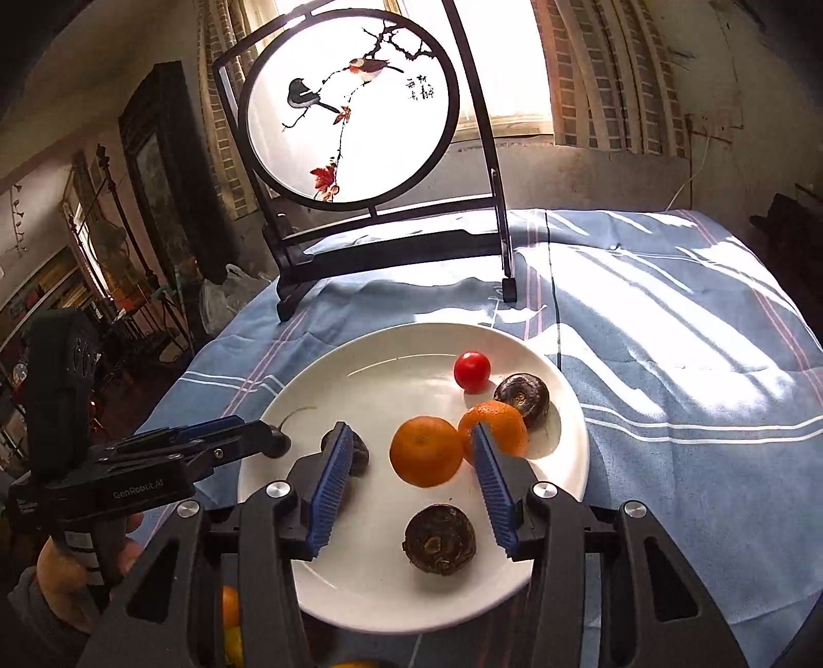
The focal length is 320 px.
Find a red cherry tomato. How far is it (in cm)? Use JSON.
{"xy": [472, 370], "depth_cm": 24.4}
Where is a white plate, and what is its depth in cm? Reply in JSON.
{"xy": [371, 580], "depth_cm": 15.8}
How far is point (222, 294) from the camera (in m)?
1.120
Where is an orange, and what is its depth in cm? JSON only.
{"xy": [425, 457], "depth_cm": 15.9}
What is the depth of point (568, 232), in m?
0.456
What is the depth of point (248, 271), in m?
1.285
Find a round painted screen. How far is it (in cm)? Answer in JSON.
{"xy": [355, 108], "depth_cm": 31.2}
